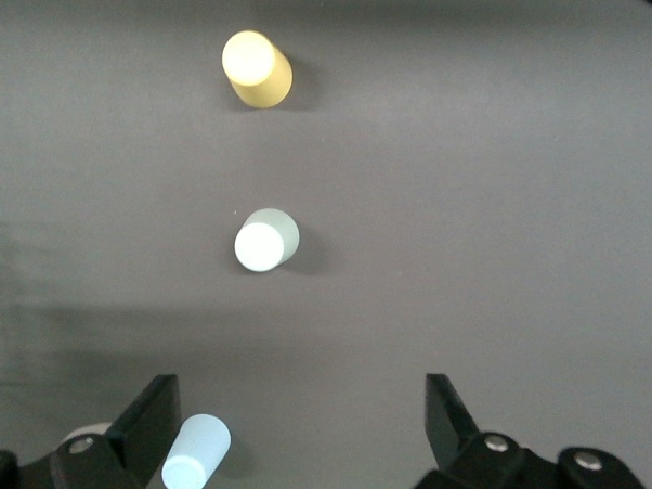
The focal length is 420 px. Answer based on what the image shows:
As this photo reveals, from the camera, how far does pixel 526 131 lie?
0.53 metres

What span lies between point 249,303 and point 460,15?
1.500 feet

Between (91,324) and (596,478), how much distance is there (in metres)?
0.64

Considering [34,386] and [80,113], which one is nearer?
[80,113]

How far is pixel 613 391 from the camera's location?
58.1 cm

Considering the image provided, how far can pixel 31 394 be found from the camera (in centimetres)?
60.7

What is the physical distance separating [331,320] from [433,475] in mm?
494

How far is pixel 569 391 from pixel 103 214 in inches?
27.03

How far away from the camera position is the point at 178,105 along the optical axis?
0.54 m

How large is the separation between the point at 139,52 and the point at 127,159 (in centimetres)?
13.8

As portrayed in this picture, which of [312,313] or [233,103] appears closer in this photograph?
[233,103]

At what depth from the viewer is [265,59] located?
1.456ft

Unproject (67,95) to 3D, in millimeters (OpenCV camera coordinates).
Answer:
(-340, -195, 541)

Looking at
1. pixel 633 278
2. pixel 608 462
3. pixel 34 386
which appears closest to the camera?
pixel 608 462

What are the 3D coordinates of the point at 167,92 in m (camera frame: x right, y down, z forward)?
(-0.206, -0.197, 0.537)

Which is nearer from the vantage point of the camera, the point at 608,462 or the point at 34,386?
the point at 608,462

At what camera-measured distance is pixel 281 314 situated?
1.895ft

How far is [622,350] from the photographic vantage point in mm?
571

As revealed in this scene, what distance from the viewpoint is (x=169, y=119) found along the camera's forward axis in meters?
0.54

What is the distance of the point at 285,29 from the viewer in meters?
0.52

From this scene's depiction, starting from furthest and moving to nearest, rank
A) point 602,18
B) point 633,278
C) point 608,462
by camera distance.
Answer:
point 633,278 → point 602,18 → point 608,462

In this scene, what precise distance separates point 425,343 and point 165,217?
393mm

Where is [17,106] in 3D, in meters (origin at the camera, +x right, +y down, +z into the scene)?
(-0.409, -0.183, 0.545)
